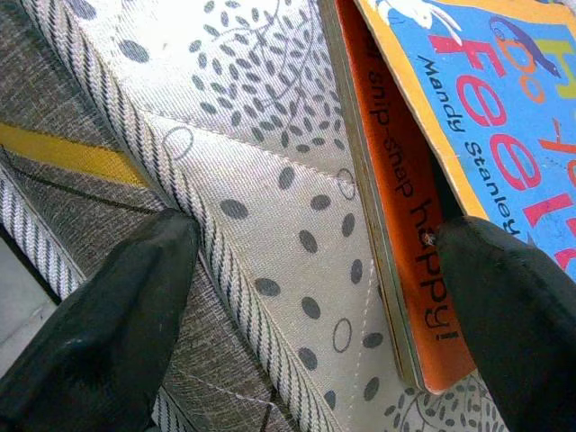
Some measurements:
closest to cam between the spot at pixel [46, 176] and the spot at pixel [532, 209]? Answer in JSON.
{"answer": "spot at pixel [46, 176]"}

Out of the spot at pixel [507, 14] and the spot at pixel [266, 391], which is closer in? Answer in JSON.
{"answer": "spot at pixel [266, 391]"}

How far does the spot at pixel [308, 170] lie from the point of view of this shot (m)? Answer in JSON.
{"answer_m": 0.126}

Estimate, in the real 3D scene, the distance from the spot at pixel [532, 209] to the spot at pixel [507, 14]. [m] Answer in JSON.
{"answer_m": 0.120}

How far is the spot at pixel [122, 124] away from the spot at pixel [308, 170] (m)? Answer in JSON.
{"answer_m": 0.060}

